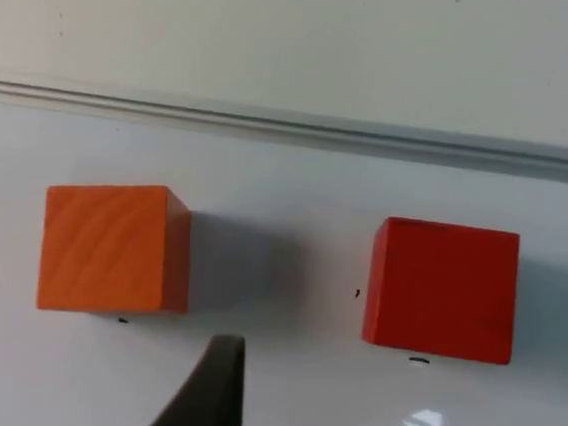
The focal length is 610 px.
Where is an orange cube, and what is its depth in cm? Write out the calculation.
Pixel: (115, 249)
Edges: (41, 247), (189, 249)
Apparent span = √((189 − 41)² + (249 − 247)²) = 148 px
Physical span ≈ 6.5 cm
Depth = focal length × physical span ÷ apparent span = 610 × 6.5 ÷ 148 = 26.8 cm
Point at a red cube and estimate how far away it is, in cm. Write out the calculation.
Pixel: (441, 290)
Edges: (434, 354), (452, 224)
Apparent span = √((452 − 434)² + (354 − 224)²) = 131 px
Physical span ≈ 5.0 cm
Depth = focal length × physical span ÷ apparent span = 610 × 5.0 ÷ 131 = 23.3 cm
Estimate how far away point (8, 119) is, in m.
0.320
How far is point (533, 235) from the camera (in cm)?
28.4
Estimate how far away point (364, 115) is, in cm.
30.6
